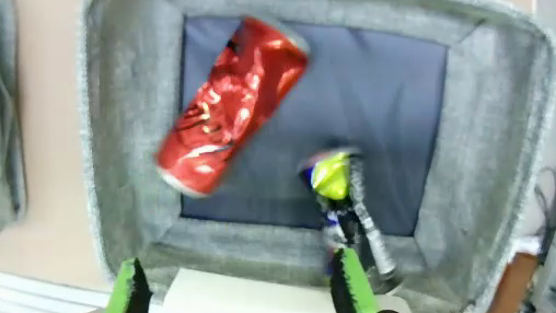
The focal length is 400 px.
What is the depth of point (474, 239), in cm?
25.4
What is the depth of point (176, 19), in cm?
27.3
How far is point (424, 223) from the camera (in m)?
0.302
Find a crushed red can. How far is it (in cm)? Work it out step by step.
Position in the image: (263, 60)
Edge pixels: (200, 87), (260, 126)
Size in the image = √((260 − 200)² + (126 − 87)²) = 72 px
Real size ≈ 4.4 cm
Distance from the camera = focal length × real size ÷ size in the image = 400 × 4.4 ÷ 72 = 24.4 cm
